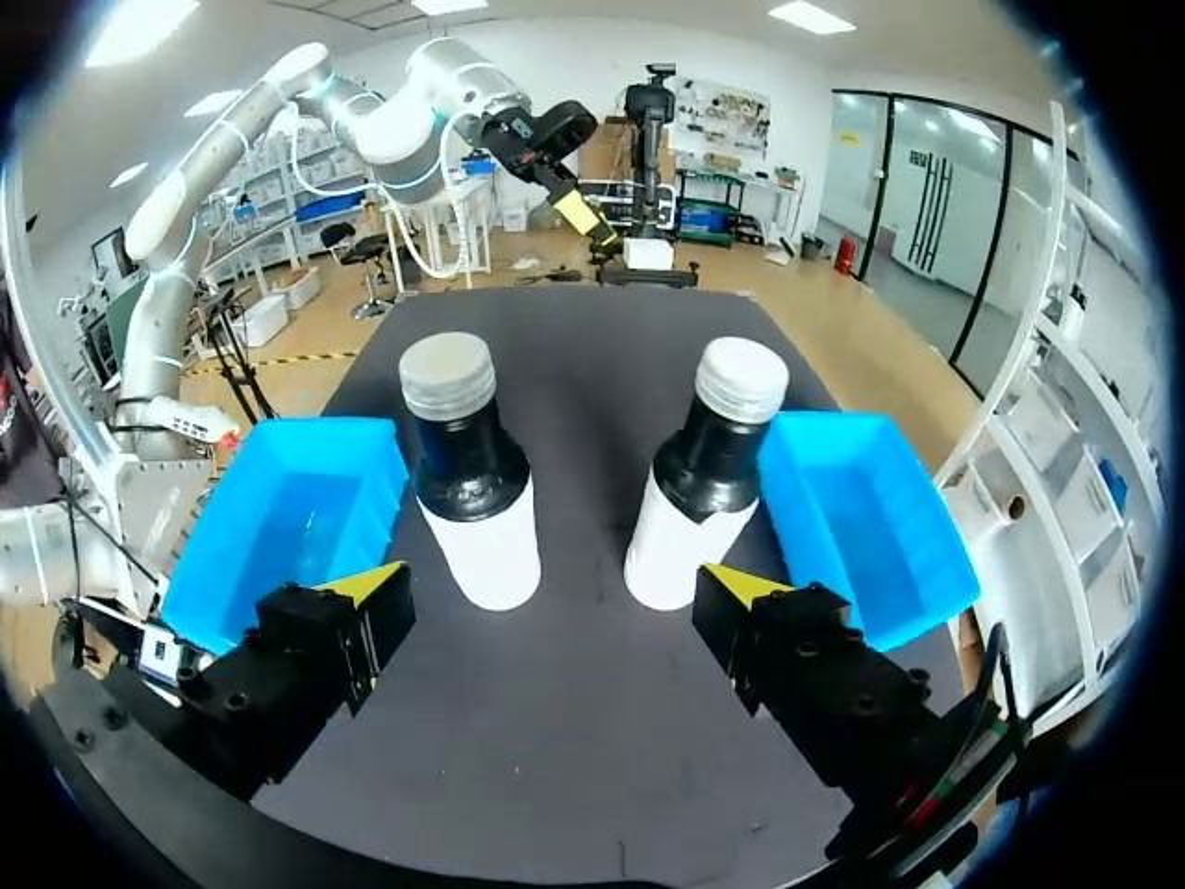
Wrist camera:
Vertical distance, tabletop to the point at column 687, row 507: 12.6 cm
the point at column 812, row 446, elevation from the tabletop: 3.5 cm
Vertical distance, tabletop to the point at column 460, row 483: 14.0 cm
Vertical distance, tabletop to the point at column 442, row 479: 14.1 cm
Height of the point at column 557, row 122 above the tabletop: 29.4 cm
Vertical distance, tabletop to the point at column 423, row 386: 19.3 cm
